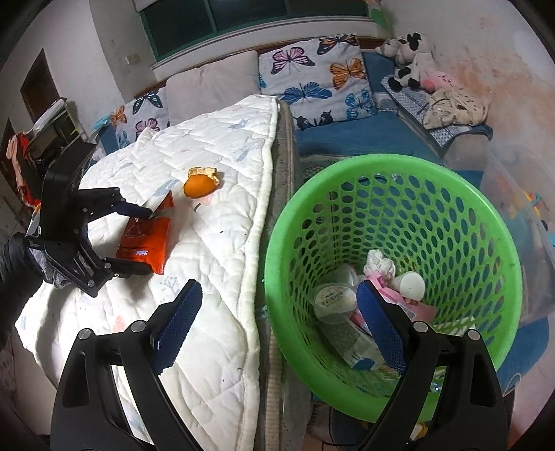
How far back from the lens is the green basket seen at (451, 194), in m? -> It's roughly 0.196 meters from the lens.
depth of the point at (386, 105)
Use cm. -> The point at (386, 105) sits about 95.3 centimeters away.
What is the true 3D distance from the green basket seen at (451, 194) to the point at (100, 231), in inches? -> Looks like 20.7 inches.
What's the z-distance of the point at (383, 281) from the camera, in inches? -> I'd say 10.0 inches.
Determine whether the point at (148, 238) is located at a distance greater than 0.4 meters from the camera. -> no
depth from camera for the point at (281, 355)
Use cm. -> That's 13.5 centimeters.
